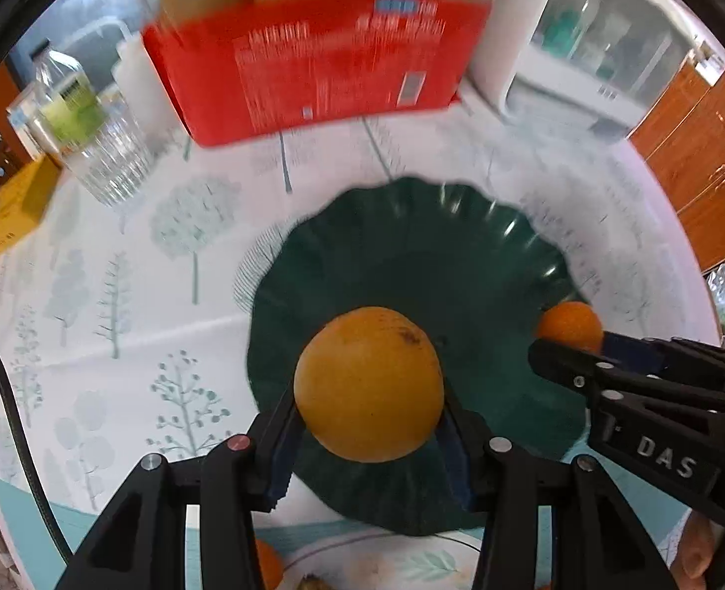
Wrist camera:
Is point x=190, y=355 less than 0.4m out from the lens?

Yes

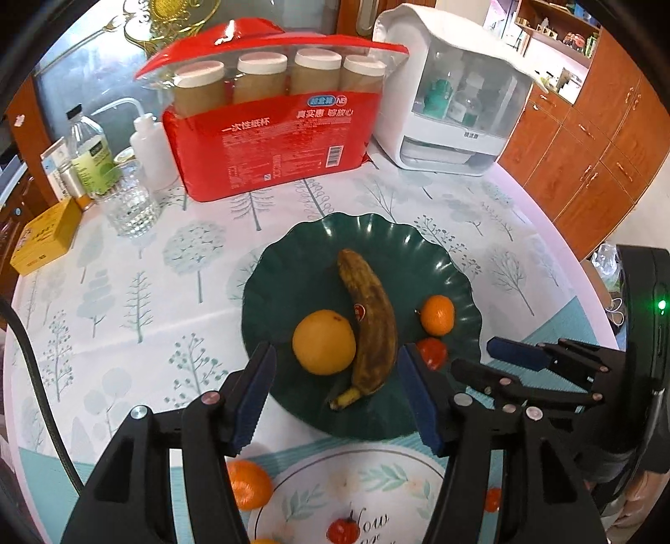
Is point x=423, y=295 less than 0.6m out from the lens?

Yes

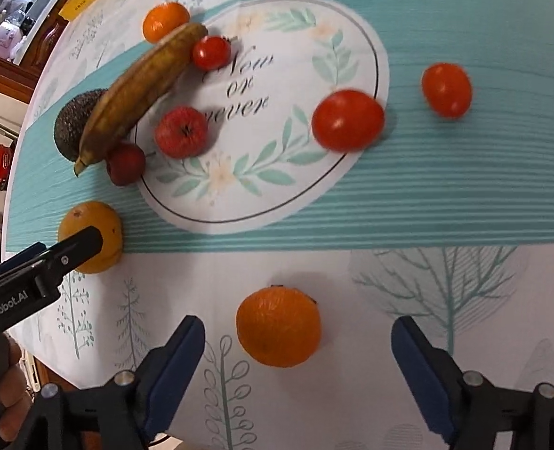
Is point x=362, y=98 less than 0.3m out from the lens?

Yes

